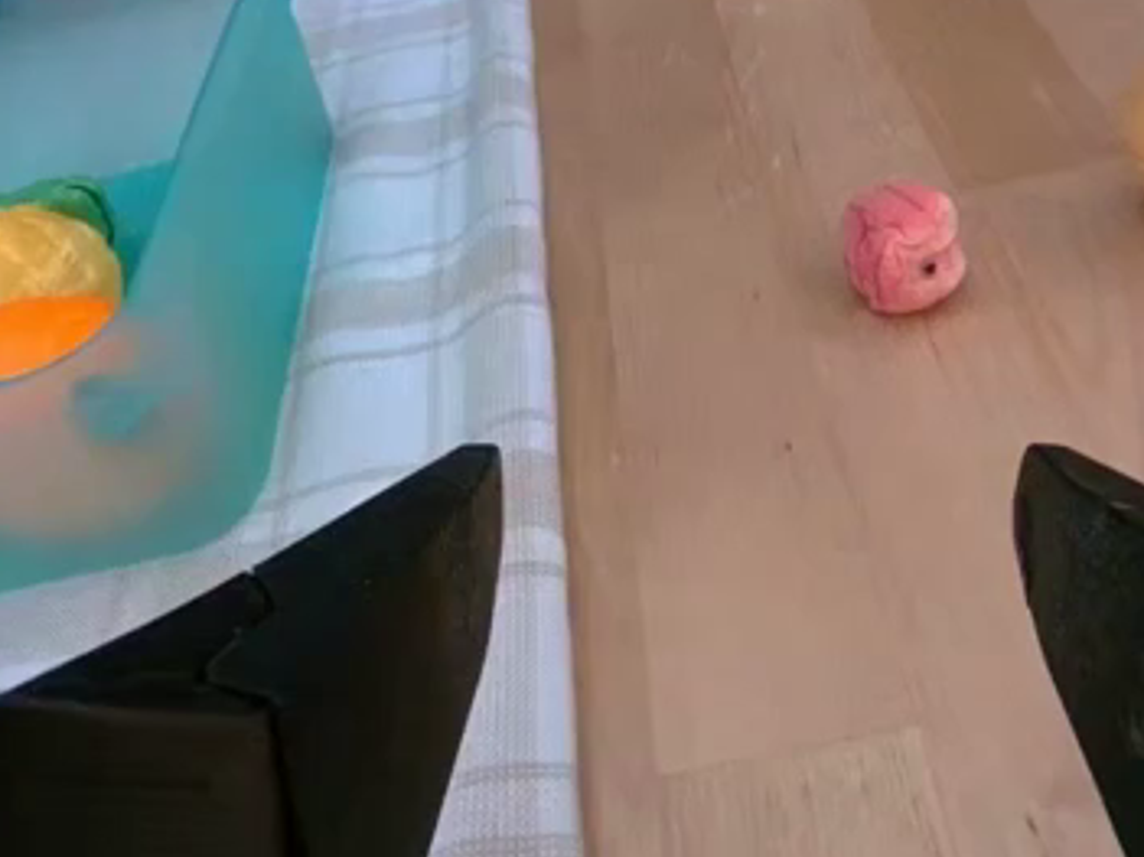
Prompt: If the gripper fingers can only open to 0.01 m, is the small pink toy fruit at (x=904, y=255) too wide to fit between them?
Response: Yep.

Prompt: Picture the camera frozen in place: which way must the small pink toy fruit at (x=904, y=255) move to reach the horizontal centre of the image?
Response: Left.

